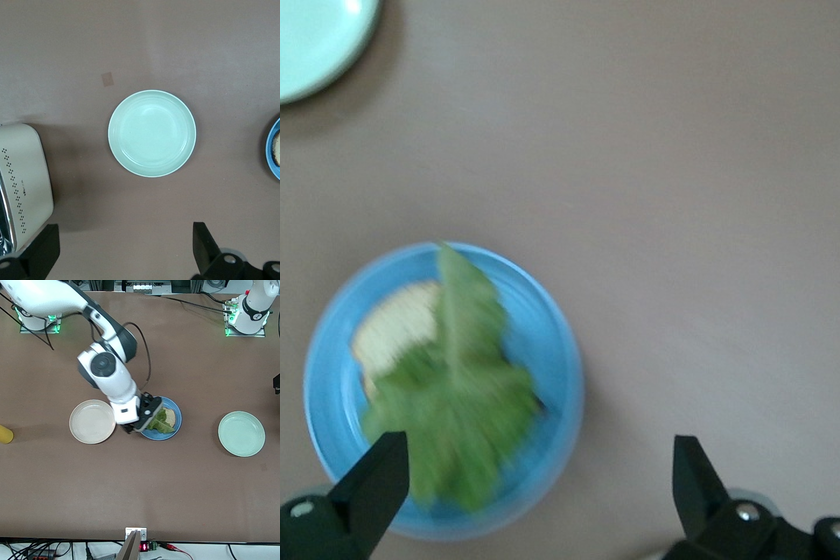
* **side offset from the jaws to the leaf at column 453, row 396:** 68 mm left
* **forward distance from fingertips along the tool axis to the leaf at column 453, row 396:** 134 mm
